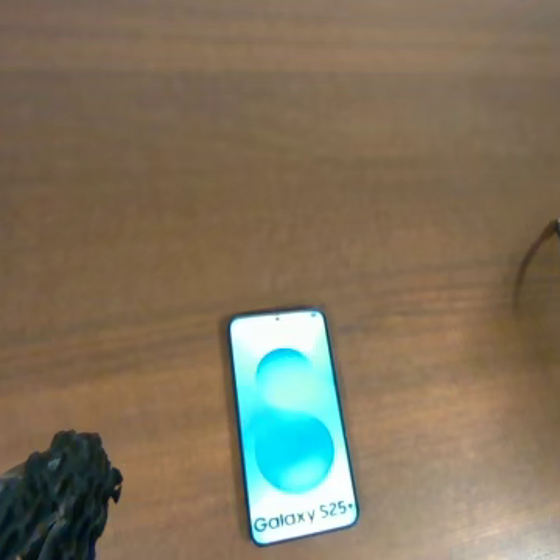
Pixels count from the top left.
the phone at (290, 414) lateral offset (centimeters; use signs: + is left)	4.3
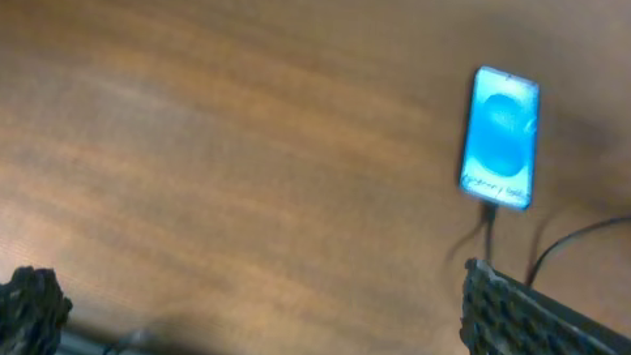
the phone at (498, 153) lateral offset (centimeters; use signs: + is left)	-24.8
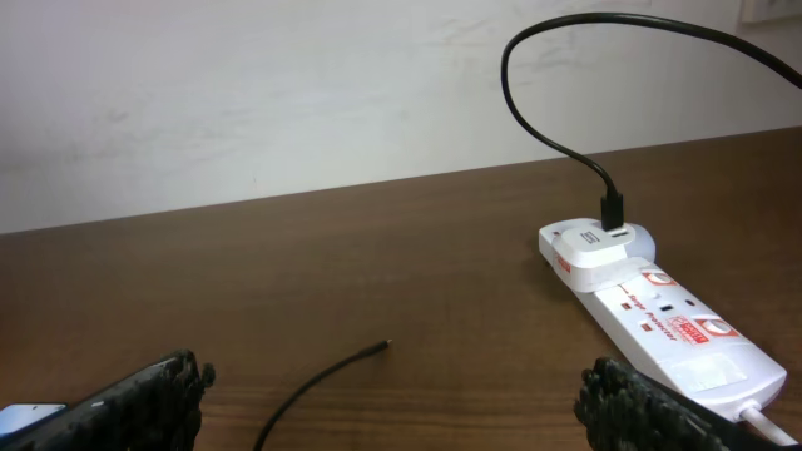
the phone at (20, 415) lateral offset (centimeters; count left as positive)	31.9
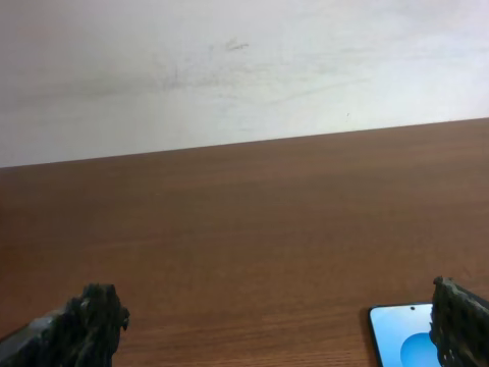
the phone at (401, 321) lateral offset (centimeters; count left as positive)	-10.0
